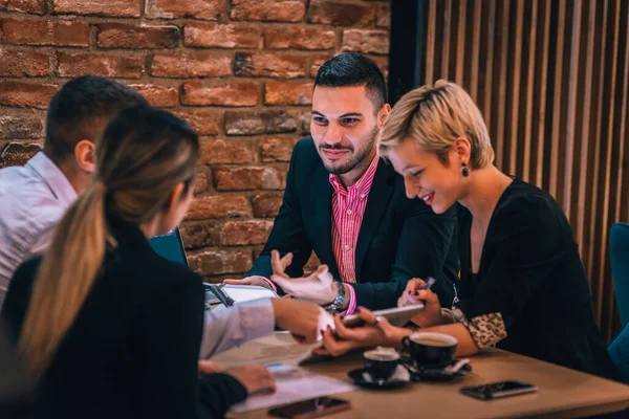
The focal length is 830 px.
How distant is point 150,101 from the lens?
9.67 ft

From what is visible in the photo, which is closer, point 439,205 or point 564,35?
point 439,205

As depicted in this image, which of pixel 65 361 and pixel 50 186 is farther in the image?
pixel 50 186

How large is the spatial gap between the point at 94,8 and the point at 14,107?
43 cm

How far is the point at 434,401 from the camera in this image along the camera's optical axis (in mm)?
1417

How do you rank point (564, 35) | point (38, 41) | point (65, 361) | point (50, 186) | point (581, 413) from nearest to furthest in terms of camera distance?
1. point (65, 361)
2. point (581, 413)
3. point (50, 186)
4. point (38, 41)
5. point (564, 35)

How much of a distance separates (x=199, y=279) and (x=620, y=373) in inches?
45.2

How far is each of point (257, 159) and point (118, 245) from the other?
6.23 feet

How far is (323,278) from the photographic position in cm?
194

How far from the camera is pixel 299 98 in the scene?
3.17m

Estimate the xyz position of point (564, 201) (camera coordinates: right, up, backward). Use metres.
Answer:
(1.08, 0.03, -3.58)

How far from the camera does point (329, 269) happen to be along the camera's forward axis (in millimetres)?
2631

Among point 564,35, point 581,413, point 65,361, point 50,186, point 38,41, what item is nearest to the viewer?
point 65,361

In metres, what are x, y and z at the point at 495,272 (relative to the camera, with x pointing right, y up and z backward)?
(0.38, -0.13, -1.75)

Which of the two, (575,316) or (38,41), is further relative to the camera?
(38,41)

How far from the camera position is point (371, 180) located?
256cm

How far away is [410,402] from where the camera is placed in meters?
1.41

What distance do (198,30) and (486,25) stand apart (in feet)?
3.88

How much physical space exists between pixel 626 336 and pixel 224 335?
1044mm

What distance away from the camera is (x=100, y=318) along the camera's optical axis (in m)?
1.20

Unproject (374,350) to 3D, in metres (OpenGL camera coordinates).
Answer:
(0.12, -0.29, -1.67)

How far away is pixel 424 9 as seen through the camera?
10.7 ft

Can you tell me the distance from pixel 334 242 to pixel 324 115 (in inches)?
15.9
